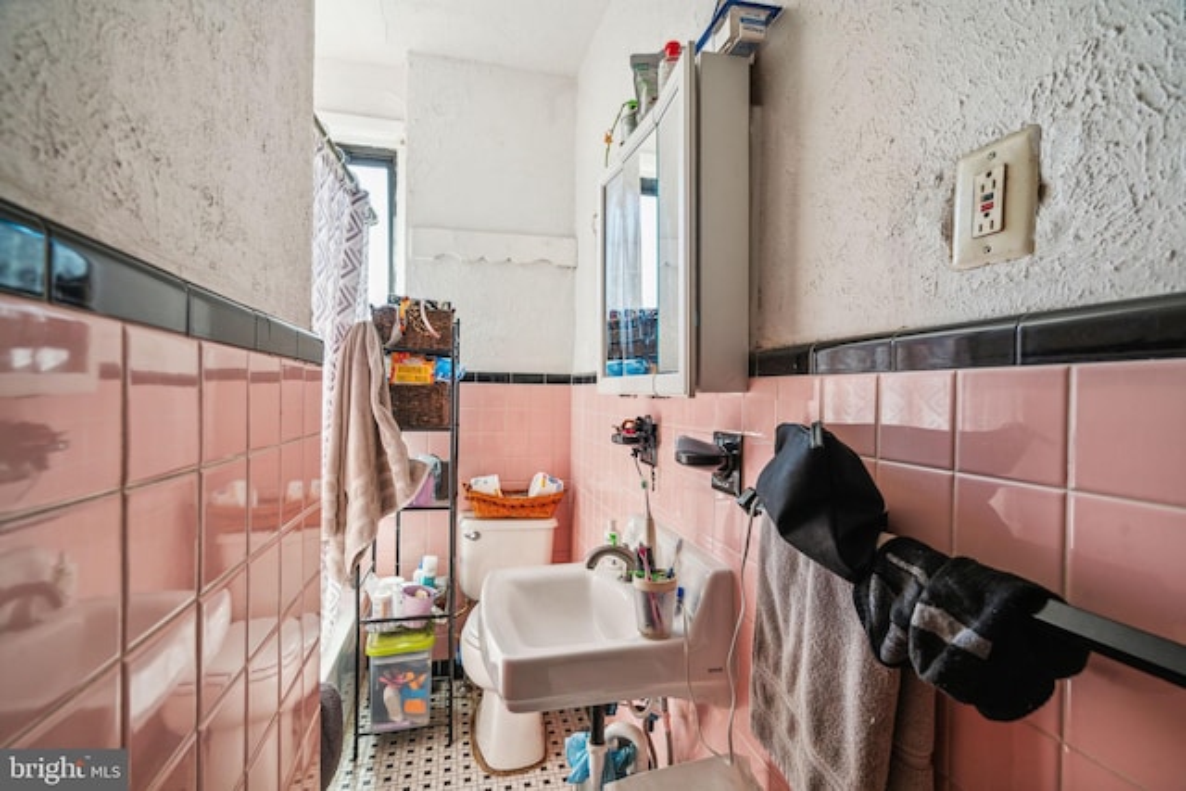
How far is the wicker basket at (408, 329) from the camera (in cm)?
193.4
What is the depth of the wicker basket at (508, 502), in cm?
212.3
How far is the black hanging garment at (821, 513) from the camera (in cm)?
59.9
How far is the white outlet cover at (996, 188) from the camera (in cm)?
55.4
